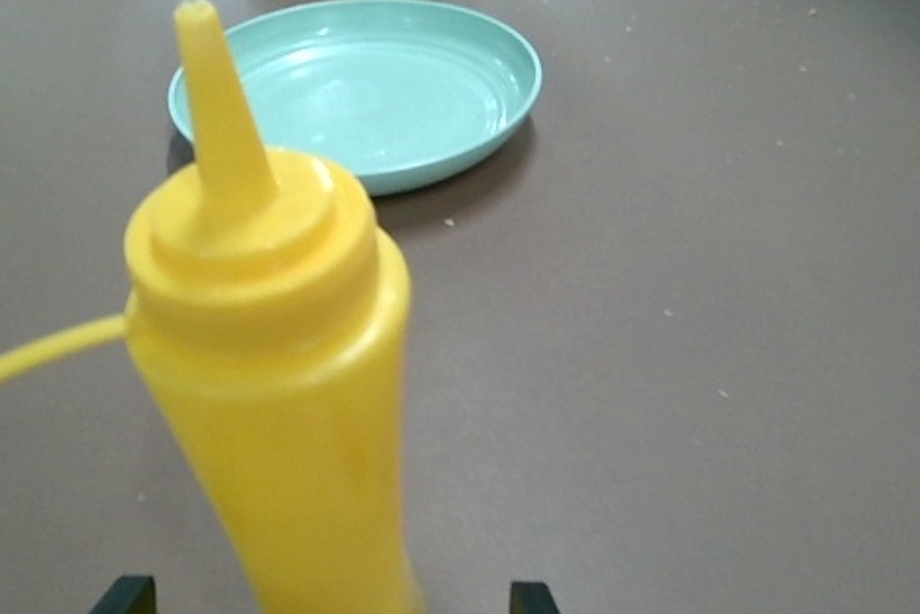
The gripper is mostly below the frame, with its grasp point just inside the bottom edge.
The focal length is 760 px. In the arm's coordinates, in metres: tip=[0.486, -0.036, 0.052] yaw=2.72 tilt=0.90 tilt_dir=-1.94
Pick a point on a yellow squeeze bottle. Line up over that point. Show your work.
Yellow squeeze bottle: at (267, 310)
Going straight down, the gripper lands at: (337, 608)
Offset right in the image ≈ 0.001 m
Offset up in the image ≈ 0.001 m
Image right, in the arm's axes = (cos(yaw), sin(yaw)) = (cos(2.72), sin(2.72)) = (-0.912, 0.409)
Image up, in the arm's axes = (-sin(yaw), cos(yaw)) = (-0.409, -0.912)
Move = offset right * image right + offset up * image up = 0.001 * (-0.912, 0.409) + 0.001 * (-0.409, -0.912) = (-0.001, -0.001) m
Target = tip + move = (0.486, -0.036) + (-0.001, -0.001) = (0.485, -0.037) m
Length of the move = sqrt((-0.001)^2 + (-0.001)^2) = 0.001 m
Already lined up (within 0.02 m)? 0.001 < 0.02, so yes
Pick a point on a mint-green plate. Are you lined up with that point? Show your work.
Mint-green plate: at (403, 89)
Going straight down, the gripper lands at: (337, 608)
Offset right in the image ≈ 0.021 m
Offset up in the image ≈ 0.326 m
Image right, in the arm's axes = (cos(yaw), sin(yaw)) = (cos(2.72), sin(2.72)) = (-0.912, 0.409)
Image up, in the arm's axes = (-sin(yaw), cos(yaw)) = (-0.409, -0.912)
Move = offset right * image right + offset up * image up = 0.021 * (-0.912, 0.409) + 0.326 * (-0.409, -0.912) = (-0.152, -0.289) m
Target = tip + move = (0.486, -0.036) + (-0.152, -0.289) = (0.334, -0.325) m
Length of the move = sqrt((-0.152)^2 + (-0.289)^2) = 0.327 m
Lined up (within 0.02 m)? 0.327 >= 0.02, so no
